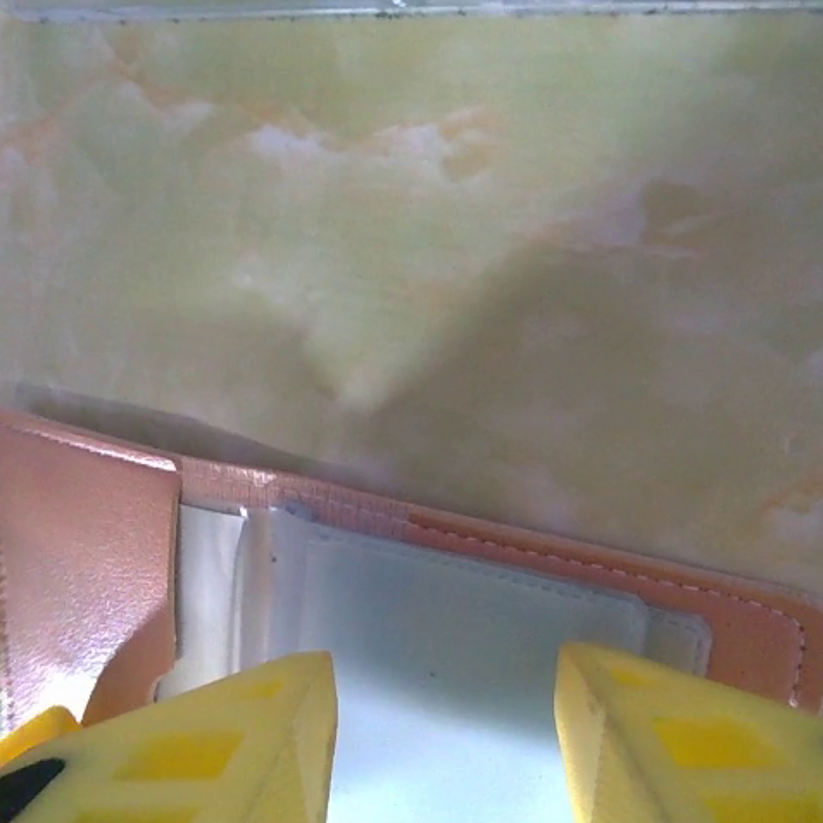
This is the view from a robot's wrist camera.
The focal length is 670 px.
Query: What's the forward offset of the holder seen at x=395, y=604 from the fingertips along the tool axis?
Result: Roughly 0.016 m.
